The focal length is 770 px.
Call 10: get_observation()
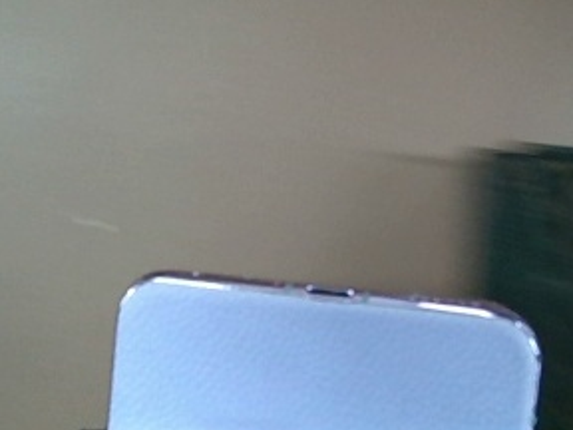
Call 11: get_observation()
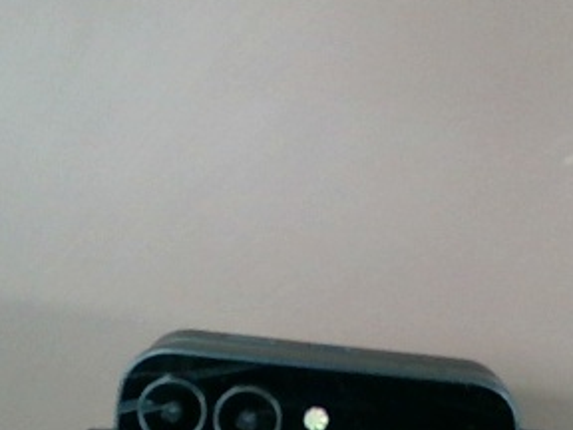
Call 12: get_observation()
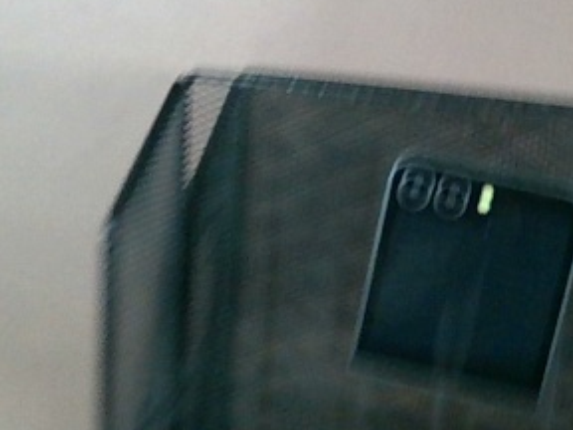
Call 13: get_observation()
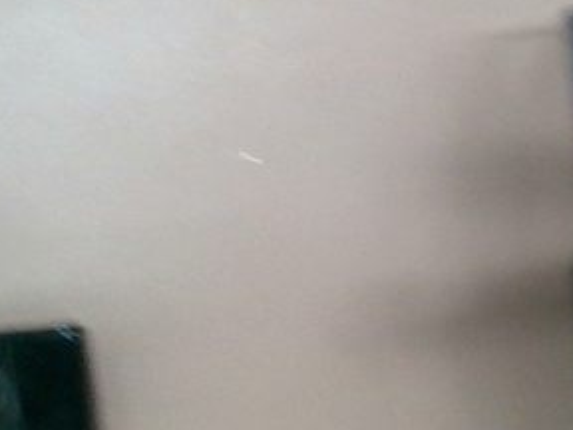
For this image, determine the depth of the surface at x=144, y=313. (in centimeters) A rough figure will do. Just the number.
46
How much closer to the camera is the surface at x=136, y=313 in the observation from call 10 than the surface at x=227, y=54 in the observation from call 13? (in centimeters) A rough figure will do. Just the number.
28
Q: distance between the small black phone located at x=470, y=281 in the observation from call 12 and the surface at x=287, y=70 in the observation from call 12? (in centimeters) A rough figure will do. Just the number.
14
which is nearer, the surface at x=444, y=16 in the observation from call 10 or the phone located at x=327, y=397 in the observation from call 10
phone located at x=327, y=397 in the observation from call 10
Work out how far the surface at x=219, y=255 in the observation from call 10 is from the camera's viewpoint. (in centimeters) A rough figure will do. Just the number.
38
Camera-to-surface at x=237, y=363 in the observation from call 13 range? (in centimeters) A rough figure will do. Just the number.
46
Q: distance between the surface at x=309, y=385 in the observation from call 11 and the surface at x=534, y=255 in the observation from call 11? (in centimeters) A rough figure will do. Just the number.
17
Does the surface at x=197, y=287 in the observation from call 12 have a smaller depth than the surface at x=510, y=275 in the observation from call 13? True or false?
true
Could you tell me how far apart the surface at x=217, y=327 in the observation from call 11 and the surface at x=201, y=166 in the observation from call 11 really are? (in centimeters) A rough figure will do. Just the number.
6
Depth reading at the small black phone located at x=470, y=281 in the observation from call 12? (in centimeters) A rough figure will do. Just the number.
28
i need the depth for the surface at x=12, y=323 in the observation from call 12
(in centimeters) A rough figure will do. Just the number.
41
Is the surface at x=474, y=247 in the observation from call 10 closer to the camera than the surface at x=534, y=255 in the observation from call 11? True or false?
false
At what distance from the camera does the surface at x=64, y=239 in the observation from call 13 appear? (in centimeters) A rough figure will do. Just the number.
46
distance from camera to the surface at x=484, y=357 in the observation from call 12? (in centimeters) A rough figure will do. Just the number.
28
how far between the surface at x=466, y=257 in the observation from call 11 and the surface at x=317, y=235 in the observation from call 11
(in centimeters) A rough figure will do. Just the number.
6
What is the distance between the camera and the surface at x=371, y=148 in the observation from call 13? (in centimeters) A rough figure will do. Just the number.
42
